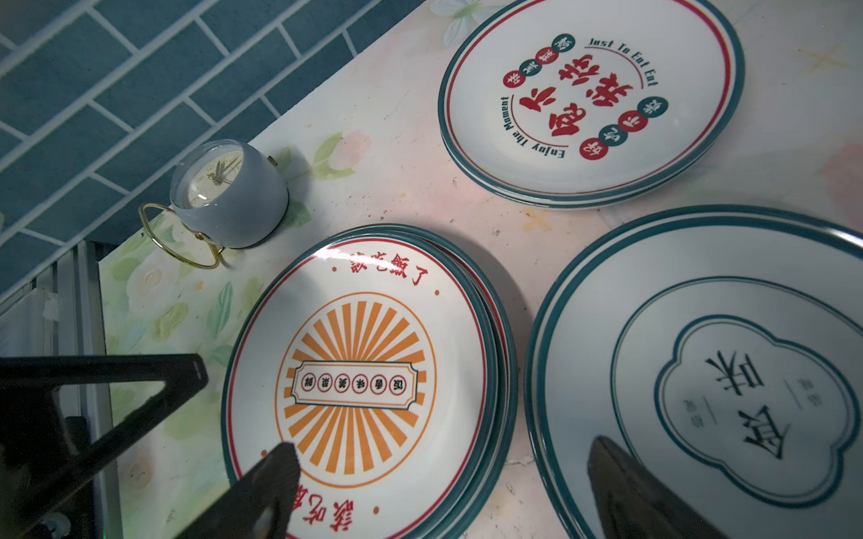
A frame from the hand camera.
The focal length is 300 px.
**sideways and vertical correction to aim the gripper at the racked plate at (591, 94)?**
right 121 mm, then up 104 mm

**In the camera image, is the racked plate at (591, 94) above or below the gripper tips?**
above

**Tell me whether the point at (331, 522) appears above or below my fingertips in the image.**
below

